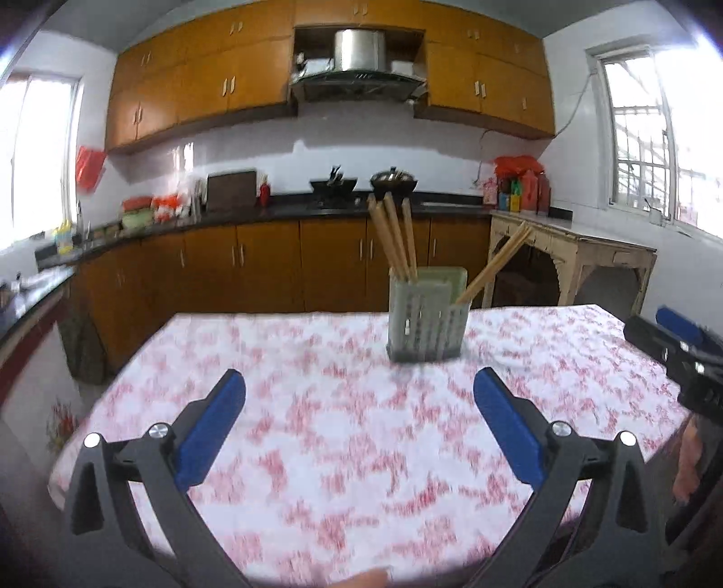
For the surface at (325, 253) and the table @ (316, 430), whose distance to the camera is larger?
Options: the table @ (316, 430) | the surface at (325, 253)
the surface at (325, 253)
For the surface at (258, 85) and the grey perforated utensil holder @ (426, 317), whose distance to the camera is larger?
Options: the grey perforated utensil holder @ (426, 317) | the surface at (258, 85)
the surface at (258, 85)
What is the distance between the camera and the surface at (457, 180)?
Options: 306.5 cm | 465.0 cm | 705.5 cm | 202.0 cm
202.0 cm
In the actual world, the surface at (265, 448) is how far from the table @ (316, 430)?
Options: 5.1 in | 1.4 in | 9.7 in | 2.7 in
2.7 in
